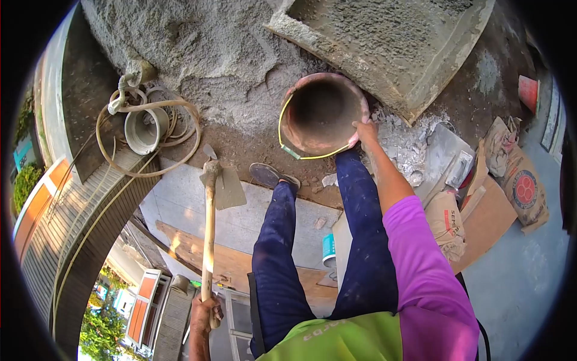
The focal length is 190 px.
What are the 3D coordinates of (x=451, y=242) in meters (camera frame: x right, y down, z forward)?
(0.705, 0.244, 0.568)

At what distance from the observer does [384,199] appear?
0.407 m

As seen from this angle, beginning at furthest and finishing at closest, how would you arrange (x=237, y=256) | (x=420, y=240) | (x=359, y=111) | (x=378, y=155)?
(x=237, y=256), (x=359, y=111), (x=378, y=155), (x=420, y=240)

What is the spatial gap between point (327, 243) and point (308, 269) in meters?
0.536

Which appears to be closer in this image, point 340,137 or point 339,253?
point 340,137

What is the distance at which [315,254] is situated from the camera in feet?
4.628

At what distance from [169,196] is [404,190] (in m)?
1.427

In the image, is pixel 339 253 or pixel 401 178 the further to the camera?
pixel 339 253

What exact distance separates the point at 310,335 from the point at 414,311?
0.525 ft

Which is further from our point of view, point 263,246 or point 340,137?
point 340,137

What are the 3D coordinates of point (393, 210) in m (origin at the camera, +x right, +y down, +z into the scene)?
(0.217, 0.049, 0.357)

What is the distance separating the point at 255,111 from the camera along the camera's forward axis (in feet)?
2.468

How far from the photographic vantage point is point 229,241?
1.427 m

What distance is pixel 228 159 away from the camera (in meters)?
0.916

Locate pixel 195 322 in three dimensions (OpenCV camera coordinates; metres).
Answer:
(-0.243, 0.336, 0.319)

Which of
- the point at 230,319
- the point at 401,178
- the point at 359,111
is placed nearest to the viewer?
the point at 401,178

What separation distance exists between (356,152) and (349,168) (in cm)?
12.6

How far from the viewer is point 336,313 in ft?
1.466

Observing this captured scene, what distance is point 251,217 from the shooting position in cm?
119.9

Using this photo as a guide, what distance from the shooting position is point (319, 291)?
1.972m

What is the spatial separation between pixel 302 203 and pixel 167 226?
131.3 centimetres

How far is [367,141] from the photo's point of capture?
0.496 metres

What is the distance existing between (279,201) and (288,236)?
195 mm
